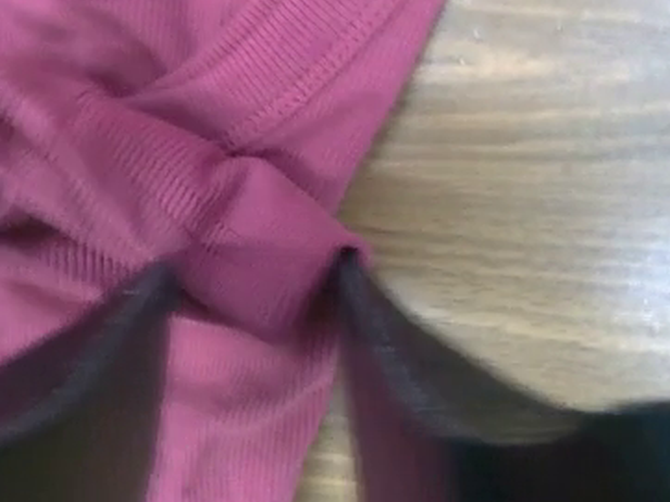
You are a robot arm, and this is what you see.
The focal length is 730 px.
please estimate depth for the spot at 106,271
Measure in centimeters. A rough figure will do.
approximately 19 centimeters
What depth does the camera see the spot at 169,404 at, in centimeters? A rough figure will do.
approximately 20 centimeters
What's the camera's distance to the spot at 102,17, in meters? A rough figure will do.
approximately 0.17 meters
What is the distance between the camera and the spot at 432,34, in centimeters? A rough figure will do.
approximately 16 centimeters
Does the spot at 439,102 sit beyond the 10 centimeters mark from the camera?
yes
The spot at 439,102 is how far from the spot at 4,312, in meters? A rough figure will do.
approximately 0.13 meters
